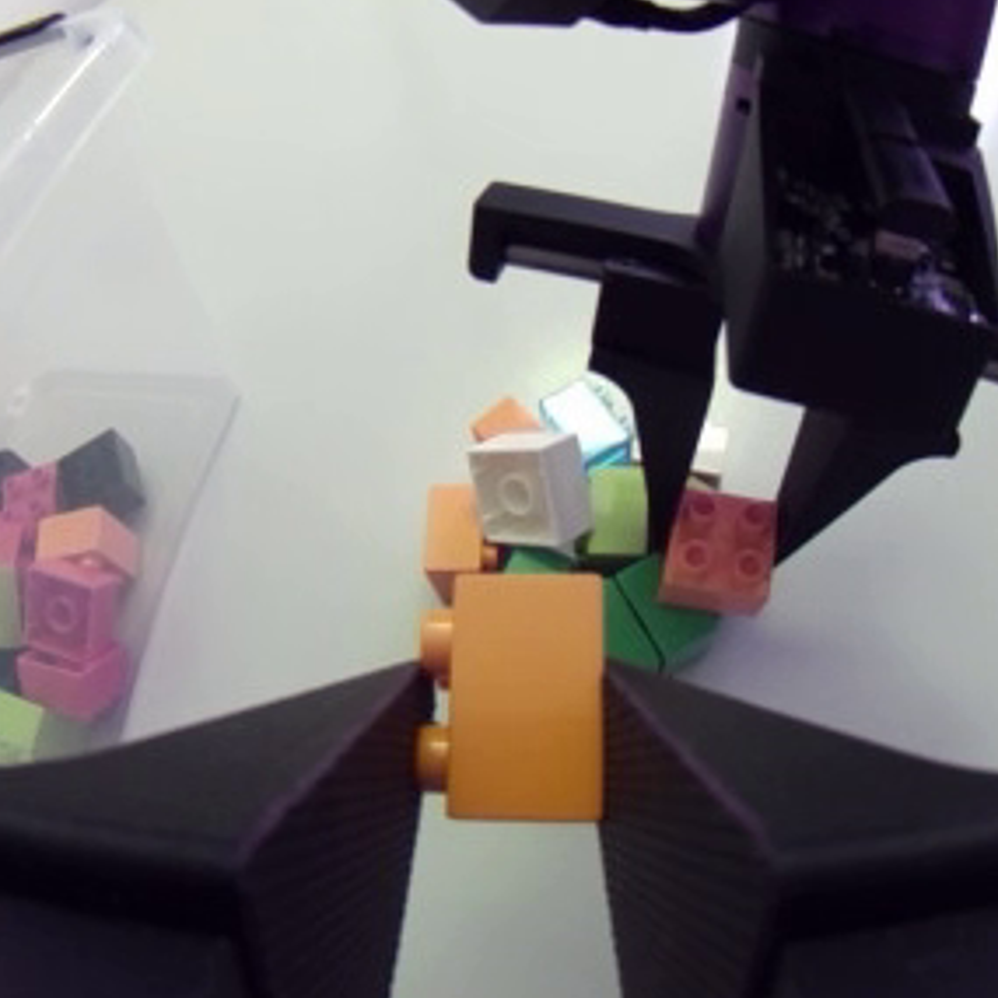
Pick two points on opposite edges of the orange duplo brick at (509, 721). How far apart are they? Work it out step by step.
True size ≈ 3.1 cm
Edge pixels: (509, 576), (509, 817)
Size in pixels = 817 − 576 = 241 px
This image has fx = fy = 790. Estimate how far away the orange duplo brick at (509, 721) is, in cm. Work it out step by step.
Distance = focal length × true size / size in pixels = 790 × 3.1 / 241 = 10.2 cm
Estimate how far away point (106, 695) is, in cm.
25.7
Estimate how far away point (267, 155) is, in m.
0.43
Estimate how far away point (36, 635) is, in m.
0.22
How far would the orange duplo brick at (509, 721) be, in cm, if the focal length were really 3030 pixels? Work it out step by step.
Distance = focal length × true size / size in pixels = 3030 × 3.1 / 241 = 39.0 cm
